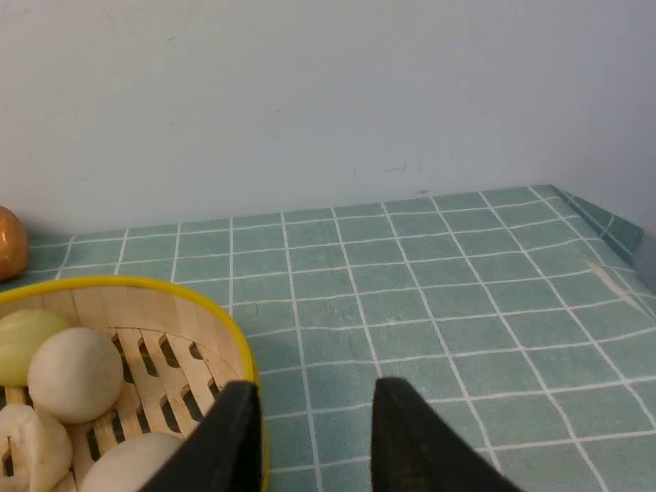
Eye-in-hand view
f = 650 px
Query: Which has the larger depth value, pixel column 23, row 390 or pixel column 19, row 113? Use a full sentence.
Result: As for pixel column 23, row 390 and pixel column 19, row 113, the farther away is pixel column 19, row 113.
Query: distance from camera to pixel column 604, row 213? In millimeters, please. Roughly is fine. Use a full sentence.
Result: Pixel column 604, row 213 lies at roughly 640 millimeters from the camera.
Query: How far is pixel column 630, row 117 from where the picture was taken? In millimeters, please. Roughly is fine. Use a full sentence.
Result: The distance between the camera and pixel column 630, row 117 comes out to 603 millimeters.
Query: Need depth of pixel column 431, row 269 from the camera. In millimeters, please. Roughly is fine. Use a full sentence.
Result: Seen from the camera, pixel column 431, row 269 lies at a depth of 511 millimeters.
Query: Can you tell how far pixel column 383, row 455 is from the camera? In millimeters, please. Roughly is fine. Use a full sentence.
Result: From the viewpoint of this photo, pixel column 383, row 455 is 106 millimeters away.
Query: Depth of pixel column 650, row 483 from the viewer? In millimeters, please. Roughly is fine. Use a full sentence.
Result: The distance from the camera to pixel column 650, row 483 is 327 millimeters.
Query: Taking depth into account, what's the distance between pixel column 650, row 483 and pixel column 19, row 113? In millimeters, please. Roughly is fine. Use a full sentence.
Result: From pixel column 650, row 483 to pixel column 19, row 113 it is 515 millimeters.
